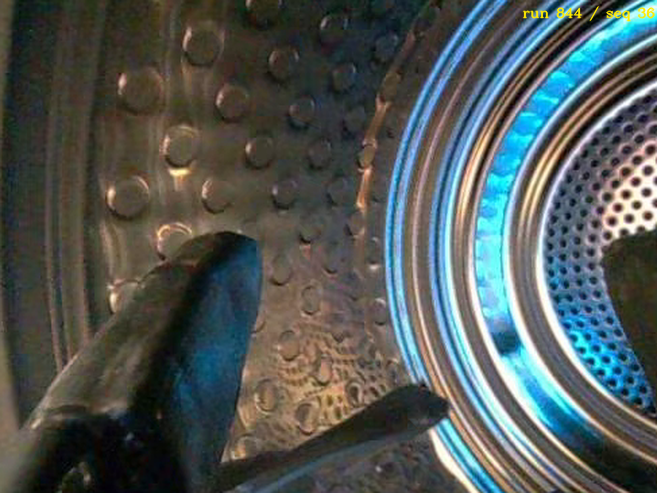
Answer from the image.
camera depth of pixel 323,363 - 460 mm.
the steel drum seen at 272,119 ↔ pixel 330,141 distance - 75 mm.
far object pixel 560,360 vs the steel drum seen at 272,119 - Pixel 560,360.
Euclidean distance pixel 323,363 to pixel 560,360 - 243 mm.
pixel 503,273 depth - 532 mm.
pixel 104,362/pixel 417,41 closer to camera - Pixel 104,362.
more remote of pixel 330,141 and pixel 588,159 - Pixel 588,159.
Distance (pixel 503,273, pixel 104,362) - 511 mm.
